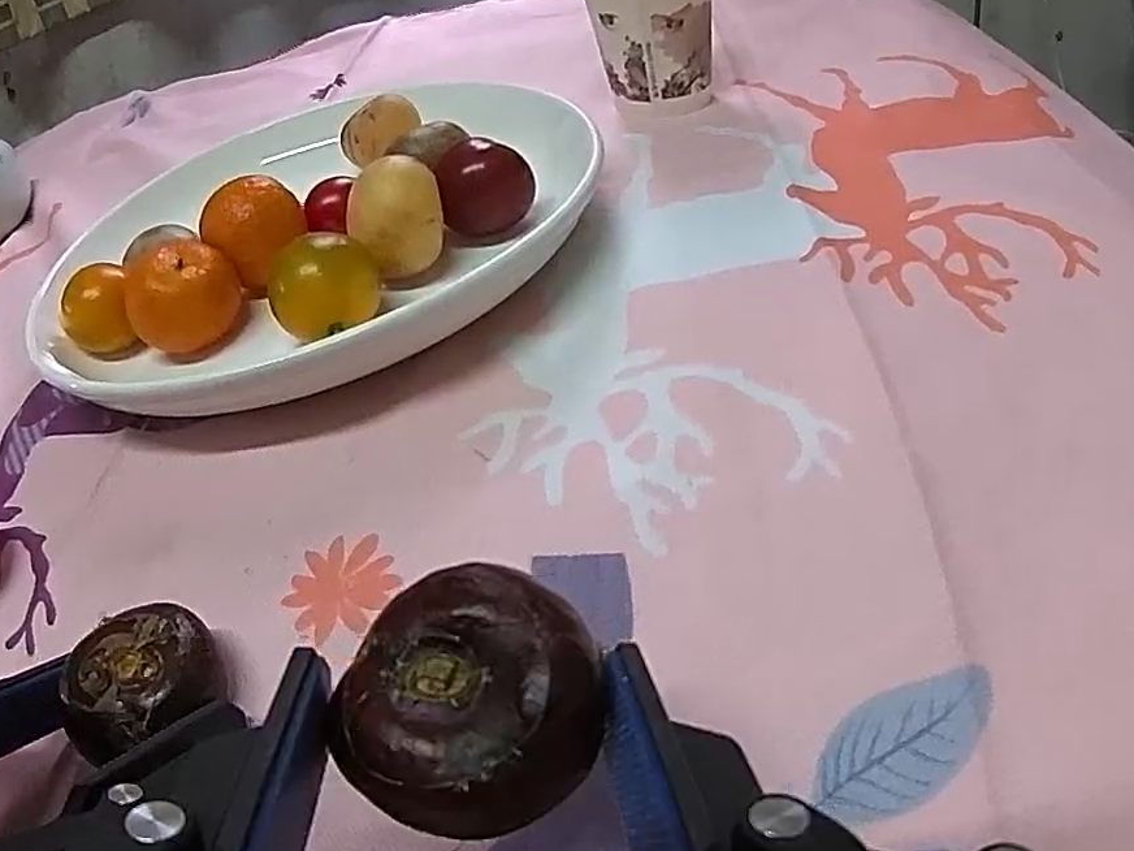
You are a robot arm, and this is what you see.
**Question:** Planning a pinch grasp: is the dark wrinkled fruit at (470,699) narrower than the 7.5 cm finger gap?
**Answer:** yes

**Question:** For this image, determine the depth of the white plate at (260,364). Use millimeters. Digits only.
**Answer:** 228

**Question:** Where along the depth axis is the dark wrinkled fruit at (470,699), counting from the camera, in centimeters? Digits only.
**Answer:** 10.8

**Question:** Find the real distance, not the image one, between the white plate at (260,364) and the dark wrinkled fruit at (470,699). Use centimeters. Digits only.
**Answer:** 14.8

